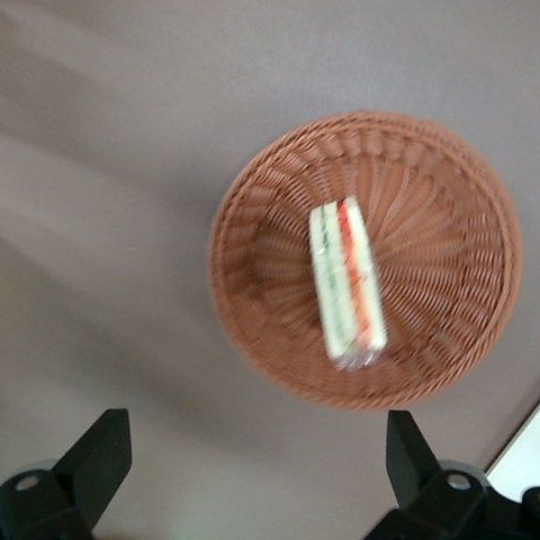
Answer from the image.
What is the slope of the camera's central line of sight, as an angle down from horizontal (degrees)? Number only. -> 72
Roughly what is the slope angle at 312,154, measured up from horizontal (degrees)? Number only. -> 57
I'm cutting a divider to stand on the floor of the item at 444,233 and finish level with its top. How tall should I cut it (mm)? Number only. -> 44
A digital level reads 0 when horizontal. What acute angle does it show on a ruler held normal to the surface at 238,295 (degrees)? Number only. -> 33
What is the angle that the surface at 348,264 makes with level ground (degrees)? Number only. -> 42
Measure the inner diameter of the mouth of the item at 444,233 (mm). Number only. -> 275
